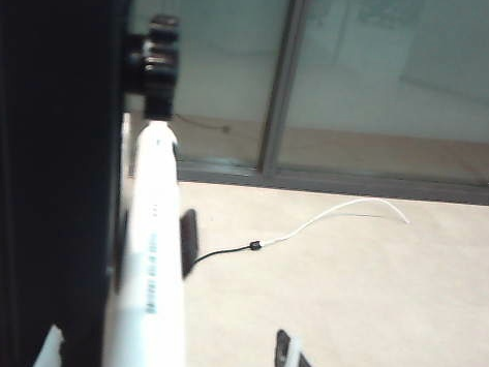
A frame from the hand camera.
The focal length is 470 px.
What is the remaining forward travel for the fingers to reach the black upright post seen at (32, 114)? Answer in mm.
About 16 mm.
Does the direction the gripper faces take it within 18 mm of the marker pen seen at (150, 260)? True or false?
true
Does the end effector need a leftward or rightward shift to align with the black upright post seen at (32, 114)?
I'm going with left.
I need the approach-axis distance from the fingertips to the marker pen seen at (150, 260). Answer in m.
0.016 m more.
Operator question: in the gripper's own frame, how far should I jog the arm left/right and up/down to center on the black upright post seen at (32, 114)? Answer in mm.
Move 25 mm to the left and 42 mm up.
